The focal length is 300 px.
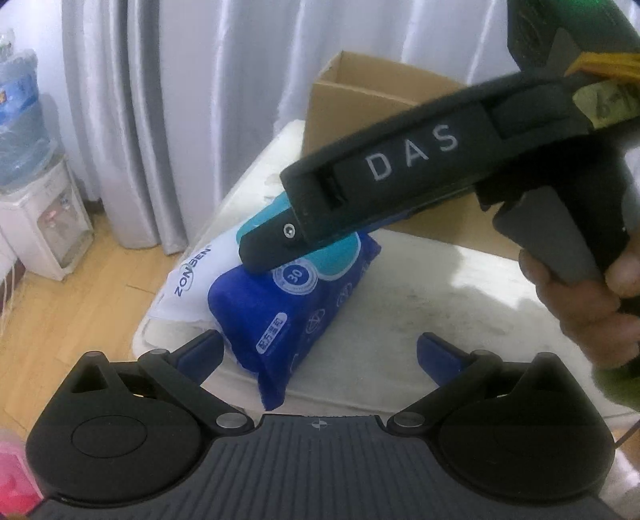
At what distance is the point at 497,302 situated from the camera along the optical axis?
0.236 meters

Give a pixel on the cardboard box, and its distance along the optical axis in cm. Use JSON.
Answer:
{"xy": [360, 92], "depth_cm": 18.9}

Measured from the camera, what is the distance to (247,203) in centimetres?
26.7

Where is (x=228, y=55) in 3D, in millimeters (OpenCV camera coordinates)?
(-158, -368, 400)

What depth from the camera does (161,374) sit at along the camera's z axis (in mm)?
77

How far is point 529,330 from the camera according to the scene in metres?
0.220

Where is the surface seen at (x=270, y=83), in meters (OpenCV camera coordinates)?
(-0.098, -0.365, 0.500)

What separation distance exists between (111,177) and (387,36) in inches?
30.47

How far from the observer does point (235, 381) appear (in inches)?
6.15

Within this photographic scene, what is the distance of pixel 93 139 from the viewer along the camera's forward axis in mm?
566

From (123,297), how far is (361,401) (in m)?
0.905

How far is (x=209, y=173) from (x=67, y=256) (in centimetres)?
69.5

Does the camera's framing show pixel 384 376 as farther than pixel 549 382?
Yes

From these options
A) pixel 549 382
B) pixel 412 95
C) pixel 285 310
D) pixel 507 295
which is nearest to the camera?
pixel 549 382

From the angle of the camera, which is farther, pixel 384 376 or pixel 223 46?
pixel 223 46

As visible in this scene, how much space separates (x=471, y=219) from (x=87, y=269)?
3.725 feet

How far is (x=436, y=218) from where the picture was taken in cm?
26.3

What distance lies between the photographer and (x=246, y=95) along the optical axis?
1.606ft

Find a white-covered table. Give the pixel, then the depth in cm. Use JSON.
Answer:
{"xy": [420, 303], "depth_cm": 22.4}
